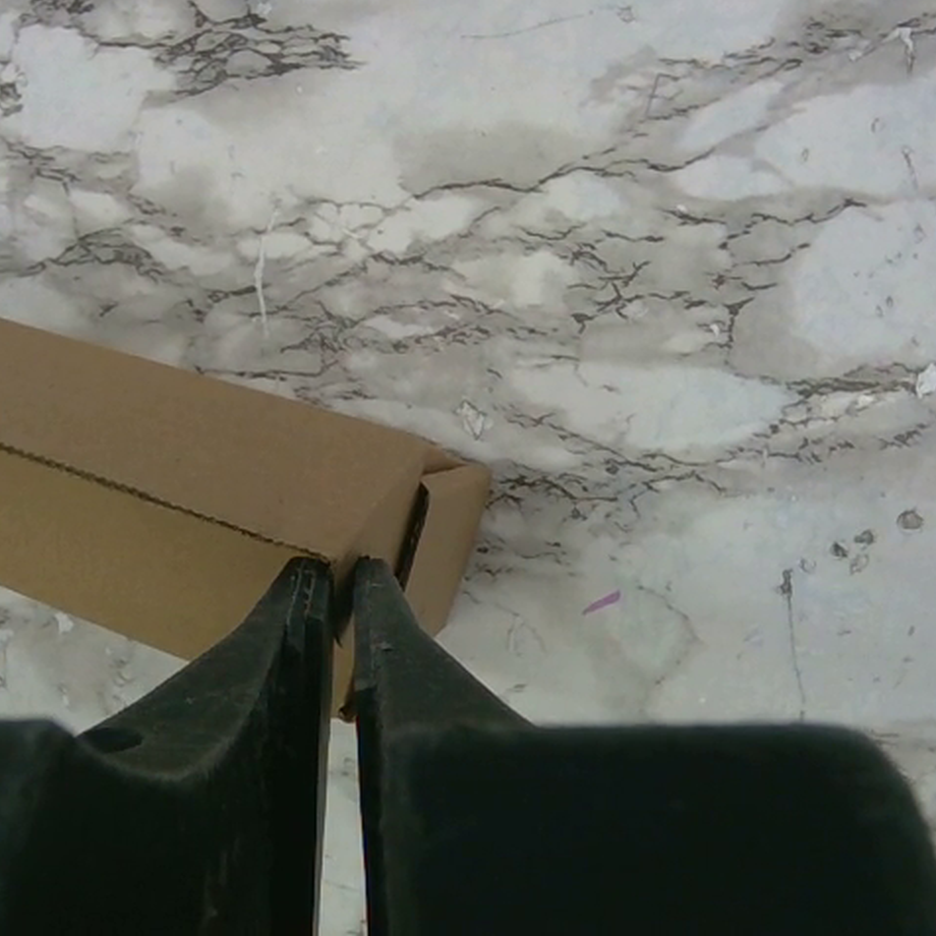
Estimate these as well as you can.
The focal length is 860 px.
### how much to nudge the hand left or right for the plain brown cardboard box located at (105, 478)
Measure in millimeters. Reply in plain English.
Roughly 44 millimetres to the left.

### Robot, how far forward along the approach axis is the plain brown cardboard box from your fingertips, in millimeters? Reply in plain English.
18 millimetres or so.

